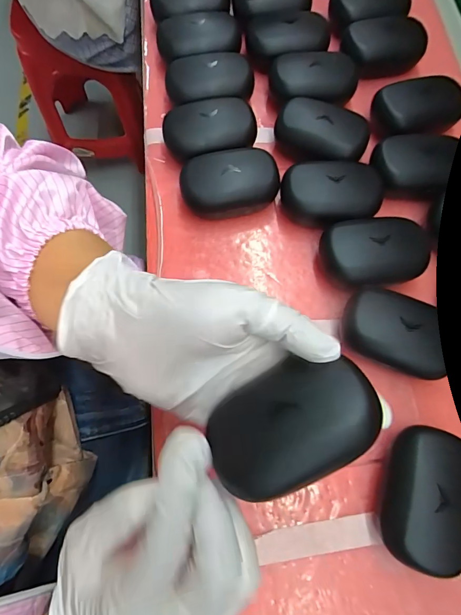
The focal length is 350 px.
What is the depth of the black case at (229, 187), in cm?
31.2
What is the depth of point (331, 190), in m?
0.29
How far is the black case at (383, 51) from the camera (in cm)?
36.7
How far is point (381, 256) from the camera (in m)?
0.27
